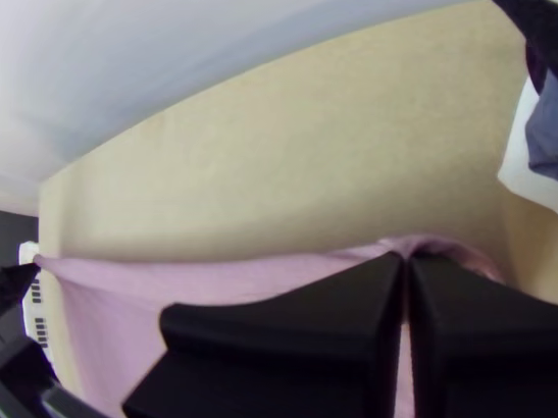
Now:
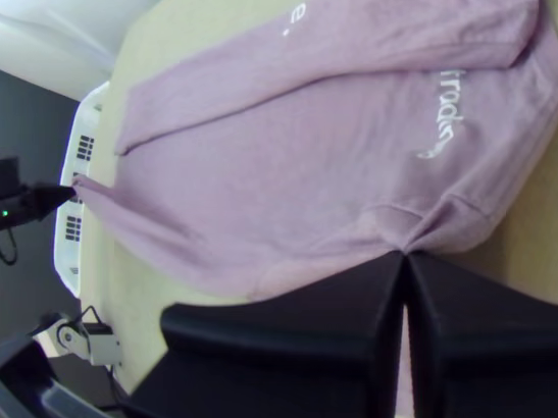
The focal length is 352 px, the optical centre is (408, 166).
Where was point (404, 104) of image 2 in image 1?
out of view
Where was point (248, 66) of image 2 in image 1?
hidden
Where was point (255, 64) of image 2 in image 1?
hidden
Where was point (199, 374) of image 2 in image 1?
on the gripper
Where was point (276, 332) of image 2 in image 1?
on the gripper
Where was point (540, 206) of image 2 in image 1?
out of view
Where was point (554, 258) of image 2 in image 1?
out of view
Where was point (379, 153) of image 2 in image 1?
out of view
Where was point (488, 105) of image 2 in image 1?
out of view
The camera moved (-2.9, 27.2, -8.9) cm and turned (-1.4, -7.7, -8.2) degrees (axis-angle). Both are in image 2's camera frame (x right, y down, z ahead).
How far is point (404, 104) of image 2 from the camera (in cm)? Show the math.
In image 1: out of view, so can't triangulate
Depth by eye ≈ 22.8 cm
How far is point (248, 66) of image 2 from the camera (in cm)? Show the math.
In image 1: hidden, so can't triangulate
Depth by eye ≈ 30.7 cm
